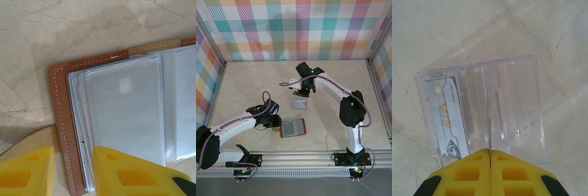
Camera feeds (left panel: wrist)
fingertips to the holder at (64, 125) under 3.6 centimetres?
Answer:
No
